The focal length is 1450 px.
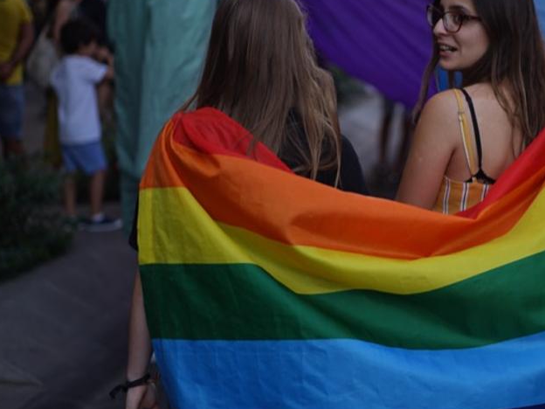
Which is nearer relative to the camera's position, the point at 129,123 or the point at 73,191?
the point at 129,123

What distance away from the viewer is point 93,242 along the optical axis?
901 cm

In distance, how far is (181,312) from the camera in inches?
130

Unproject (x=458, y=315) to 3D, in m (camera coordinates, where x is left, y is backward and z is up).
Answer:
(-0.41, -3.22, -0.25)

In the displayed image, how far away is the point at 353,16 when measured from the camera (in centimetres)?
810

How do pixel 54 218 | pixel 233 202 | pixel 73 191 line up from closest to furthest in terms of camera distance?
pixel 233 202 < pixel 54 218 < pixel 73 191

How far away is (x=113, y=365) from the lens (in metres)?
7.03

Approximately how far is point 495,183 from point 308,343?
58 centimetres

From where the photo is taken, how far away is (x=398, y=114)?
14.4 metres

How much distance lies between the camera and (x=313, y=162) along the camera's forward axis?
130 inches

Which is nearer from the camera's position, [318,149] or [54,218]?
[318,149]

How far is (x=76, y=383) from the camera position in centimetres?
669

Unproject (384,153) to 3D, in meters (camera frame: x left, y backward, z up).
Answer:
(-1.01, -13.02, 0.46)

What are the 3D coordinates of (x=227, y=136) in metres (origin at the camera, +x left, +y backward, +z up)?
(0.10, -3.26, 0.15)

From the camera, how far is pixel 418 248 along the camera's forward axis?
10.6ft

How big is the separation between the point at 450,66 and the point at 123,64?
3547 mm

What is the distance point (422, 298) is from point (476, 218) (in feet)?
0.71

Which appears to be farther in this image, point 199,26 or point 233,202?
point 199,26

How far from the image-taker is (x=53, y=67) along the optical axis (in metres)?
11.8

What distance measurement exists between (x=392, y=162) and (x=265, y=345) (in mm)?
10080

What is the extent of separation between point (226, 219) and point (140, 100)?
3.62 metres

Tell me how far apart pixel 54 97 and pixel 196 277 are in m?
7.99

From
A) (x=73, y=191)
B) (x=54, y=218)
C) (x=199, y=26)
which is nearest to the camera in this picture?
(x=199, y=26)
